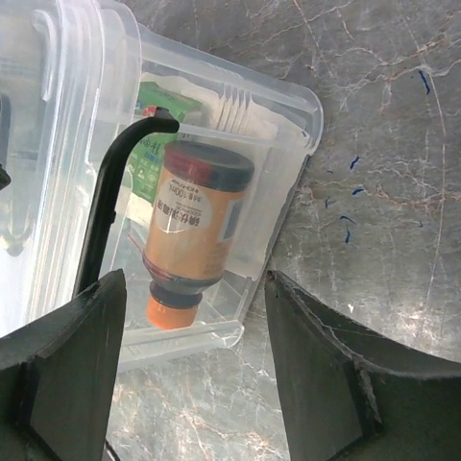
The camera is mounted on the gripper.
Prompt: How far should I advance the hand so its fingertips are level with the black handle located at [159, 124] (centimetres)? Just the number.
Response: 4.6

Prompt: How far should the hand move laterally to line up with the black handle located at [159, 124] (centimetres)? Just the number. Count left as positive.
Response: 1.3

